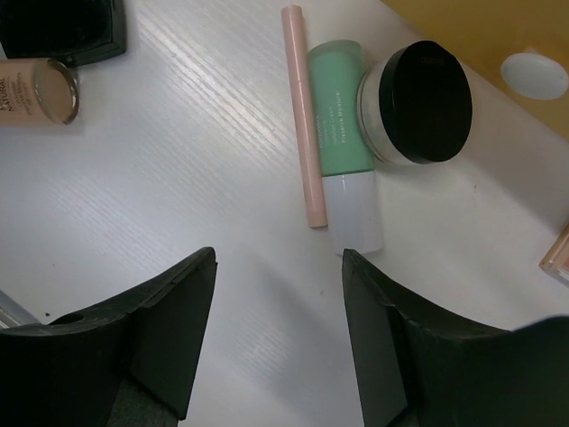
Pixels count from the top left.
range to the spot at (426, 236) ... 9 in
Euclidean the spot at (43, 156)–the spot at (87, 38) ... 3 in
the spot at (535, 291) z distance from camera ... 9 in
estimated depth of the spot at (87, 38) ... 8 in
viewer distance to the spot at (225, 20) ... 8 in
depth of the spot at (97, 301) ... 9 in
